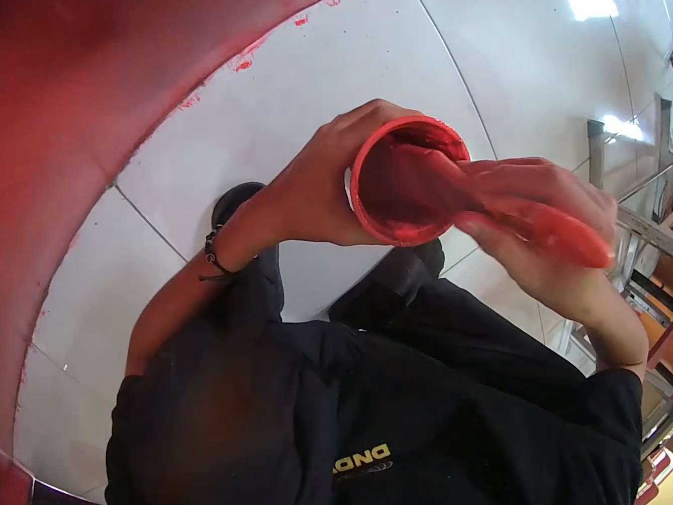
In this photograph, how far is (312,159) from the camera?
0.22 meters

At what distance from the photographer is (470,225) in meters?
0.14

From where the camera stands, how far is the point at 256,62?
397 mm

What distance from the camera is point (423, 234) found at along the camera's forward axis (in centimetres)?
21.6

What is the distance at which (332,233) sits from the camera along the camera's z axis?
0.759 ft

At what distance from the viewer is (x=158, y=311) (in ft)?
0.88

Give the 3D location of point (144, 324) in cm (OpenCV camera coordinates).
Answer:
(-20.7, 7.3, 27.5)

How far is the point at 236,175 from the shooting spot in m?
0.47

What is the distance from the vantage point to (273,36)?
381 mm

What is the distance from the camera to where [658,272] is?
773 millimetres
